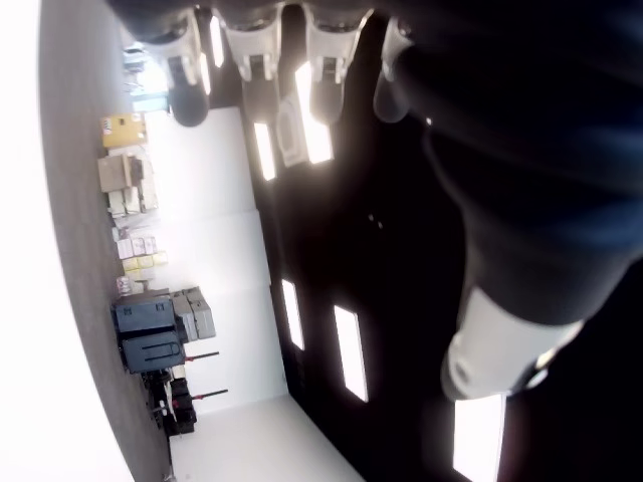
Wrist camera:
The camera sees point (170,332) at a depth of 4.36 m.
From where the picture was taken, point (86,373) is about 0.48 m away.
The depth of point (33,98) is 0.38 m.
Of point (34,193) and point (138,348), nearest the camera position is point (34,193).
